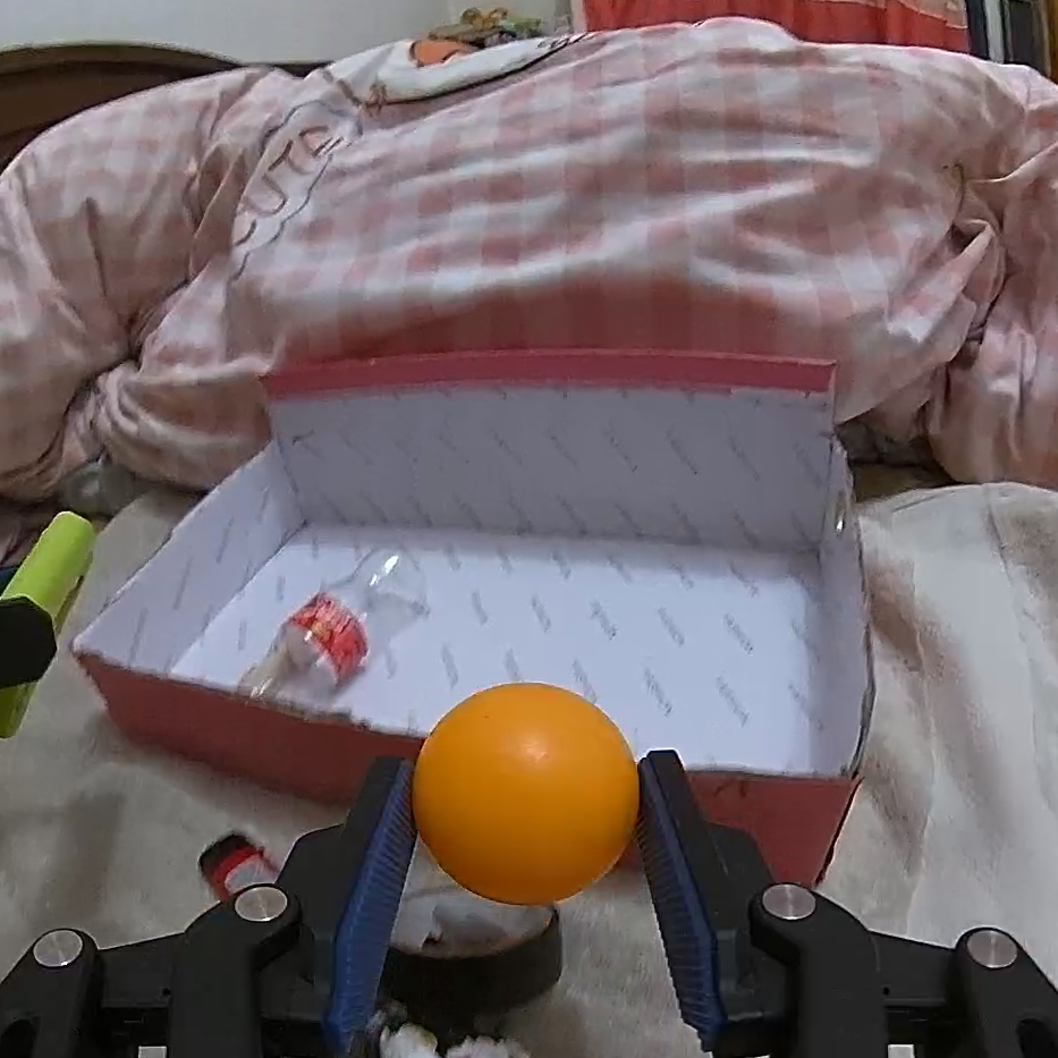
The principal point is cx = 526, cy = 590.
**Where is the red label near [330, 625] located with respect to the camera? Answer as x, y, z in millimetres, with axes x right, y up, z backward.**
[-76, -13, -257]

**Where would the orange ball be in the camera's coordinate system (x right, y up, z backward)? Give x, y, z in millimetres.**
[-1, -28, -103]

